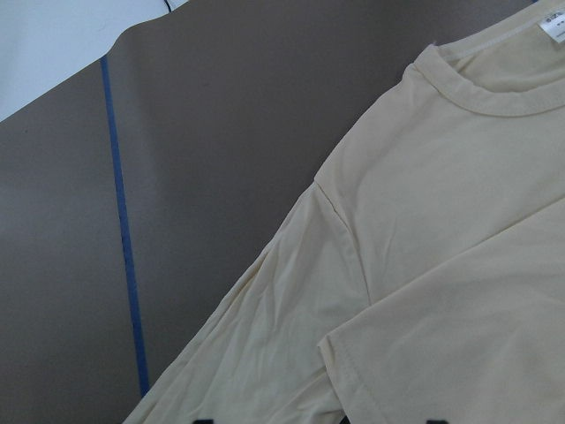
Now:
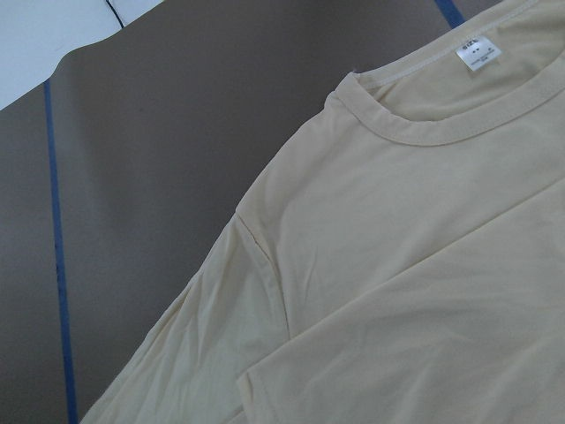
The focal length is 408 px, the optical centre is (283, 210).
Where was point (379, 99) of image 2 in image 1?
[459, 71]
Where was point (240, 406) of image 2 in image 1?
[321, 369]
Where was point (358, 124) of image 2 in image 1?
[439, 95]
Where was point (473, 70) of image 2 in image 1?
[558, 42]
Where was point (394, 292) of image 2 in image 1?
[480, 258]
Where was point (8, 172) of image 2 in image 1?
[66, 146]
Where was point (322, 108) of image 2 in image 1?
[400, 80]
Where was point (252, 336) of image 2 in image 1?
[331, 302]
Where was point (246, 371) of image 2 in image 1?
[327, 334]
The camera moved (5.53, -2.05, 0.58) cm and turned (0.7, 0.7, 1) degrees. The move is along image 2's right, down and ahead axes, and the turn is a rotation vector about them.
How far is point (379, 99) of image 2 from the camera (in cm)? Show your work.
Same point in image 1: (459, 71)
Lens distortion: small
Without the rotation = (459, 71) rotated by (-0.7, -0.7, -1) degrees = (450, 74)
Disparity in x = 450 - 379 = 71 px
Pixels from centre = 450 - 283 = 167 px
Depth = (focal length * move right - pixels from centre * move ahead) / disparity = (408 * 5.53 - 167 * 0.58) / 71 = (2256.24 - 96.86) / 71 = 2159.38 / 71 = 30.4 cm
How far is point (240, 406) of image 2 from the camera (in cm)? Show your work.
Same point in image 1: (321, 369)
Lens distortion: small
Without the rotation = (321, 369) rotated by (-0.7, -0.7, -1) degrees = (319, 374)
Disparity in x = 319 - 240 = 79 px
Pixels from centre = 319 - 283 = 36 px
Depth = (focal length * move right - pixels from centre * move ahead) / disparity = (408 * 5.53 - 36 * 0.58) / 79 = (2256.24 - 20.88) / 79 = 2235.36 / 79 = 28.3 cm
